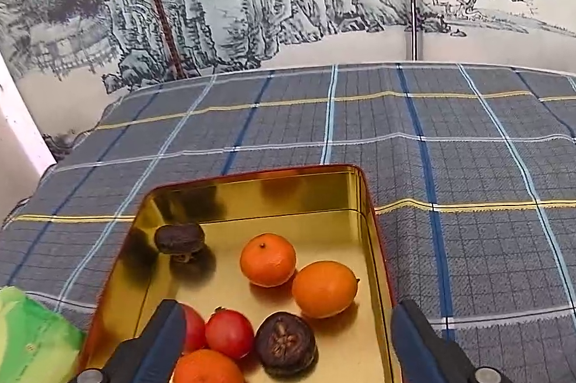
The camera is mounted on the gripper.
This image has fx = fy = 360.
### If the image were rotated 90 degrees clockwise, would the small orange tangerine at <266, 259> be above or below the green packet at <23, 348>?
below

### A crop window is centered on the green packet at <23, 348>. To re-center it on the small orange tangerine at <266, 259>, which way should it slide, left or right?
right

